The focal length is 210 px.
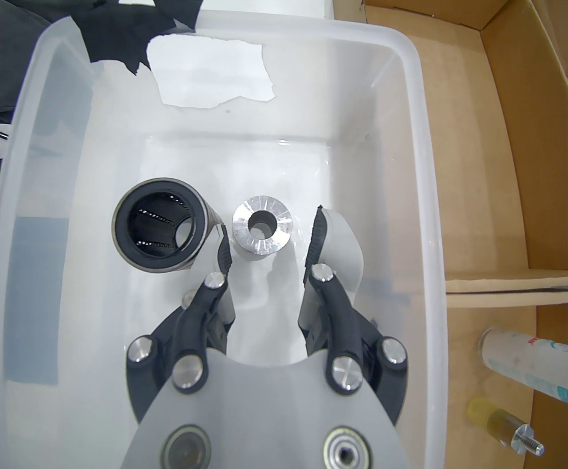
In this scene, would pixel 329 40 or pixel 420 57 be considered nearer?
pixel 329 40

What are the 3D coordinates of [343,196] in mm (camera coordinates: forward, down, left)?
(181, -25, -56)

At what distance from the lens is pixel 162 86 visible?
13.8 centimetres

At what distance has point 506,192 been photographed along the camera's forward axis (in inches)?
8.11

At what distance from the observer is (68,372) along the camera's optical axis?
15.3 centimetres

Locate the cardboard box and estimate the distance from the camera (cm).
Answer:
(487, 176), 20.7 cm

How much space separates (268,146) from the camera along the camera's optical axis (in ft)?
0.646

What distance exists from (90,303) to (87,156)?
0.123 m

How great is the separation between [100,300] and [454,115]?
1.253 feet

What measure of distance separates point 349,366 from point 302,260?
128 mm

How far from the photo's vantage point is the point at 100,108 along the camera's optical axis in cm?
14.5

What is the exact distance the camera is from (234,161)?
19.3 cm

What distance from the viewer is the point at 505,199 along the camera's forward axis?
0.205 m

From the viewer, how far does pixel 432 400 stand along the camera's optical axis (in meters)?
0.085

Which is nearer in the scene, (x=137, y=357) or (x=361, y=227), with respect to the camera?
(x=137, y=357)

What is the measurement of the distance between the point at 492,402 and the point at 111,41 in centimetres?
39.5

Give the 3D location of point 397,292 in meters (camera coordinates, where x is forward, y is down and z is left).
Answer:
(0.110, 0.035, -0.064)

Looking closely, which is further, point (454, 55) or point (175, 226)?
point (454, 55)
